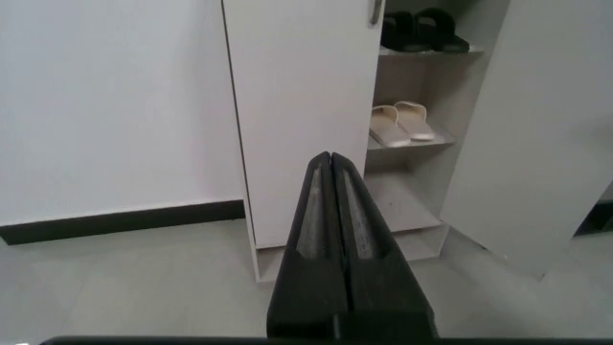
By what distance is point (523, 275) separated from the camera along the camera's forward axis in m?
0.872

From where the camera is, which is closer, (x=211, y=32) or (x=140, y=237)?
(x=211, y=32)

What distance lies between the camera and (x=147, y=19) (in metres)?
0.685

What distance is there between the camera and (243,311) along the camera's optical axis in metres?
0.795

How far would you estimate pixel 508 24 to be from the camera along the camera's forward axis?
575 millimetres

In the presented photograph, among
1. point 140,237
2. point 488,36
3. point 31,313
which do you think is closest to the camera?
point 488,36

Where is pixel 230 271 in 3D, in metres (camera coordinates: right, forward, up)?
(-0.211, 0.877, -0.269)

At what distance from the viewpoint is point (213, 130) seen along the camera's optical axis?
2.822ft

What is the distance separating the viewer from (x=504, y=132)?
0.636 meters

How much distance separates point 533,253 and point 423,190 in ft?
1.024

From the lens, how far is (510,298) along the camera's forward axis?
0.820 meters

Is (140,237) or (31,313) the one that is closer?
(31,313)

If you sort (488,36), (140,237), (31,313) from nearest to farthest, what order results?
(488,36)
(31,313)
(140,237)

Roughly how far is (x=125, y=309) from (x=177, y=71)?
61.4 centimetres

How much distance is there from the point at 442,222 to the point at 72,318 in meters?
0.978

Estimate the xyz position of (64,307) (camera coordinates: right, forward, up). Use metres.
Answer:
(-0.620, 0.796, -0.338)

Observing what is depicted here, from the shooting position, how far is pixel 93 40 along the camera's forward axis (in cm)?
68.6

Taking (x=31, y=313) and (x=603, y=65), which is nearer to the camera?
(x=603, y=65)

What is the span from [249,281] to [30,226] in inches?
26.29

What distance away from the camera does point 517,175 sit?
640 millimetres

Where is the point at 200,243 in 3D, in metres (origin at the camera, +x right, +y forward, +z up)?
(-0.318, 0.947, -0.206)

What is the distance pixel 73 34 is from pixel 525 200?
1025 millimetres

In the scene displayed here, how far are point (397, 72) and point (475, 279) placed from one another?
0.617m
